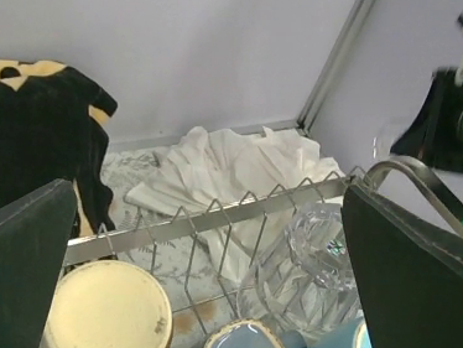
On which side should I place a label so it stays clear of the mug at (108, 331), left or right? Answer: Right.
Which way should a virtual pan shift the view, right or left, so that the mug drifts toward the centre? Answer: Left.
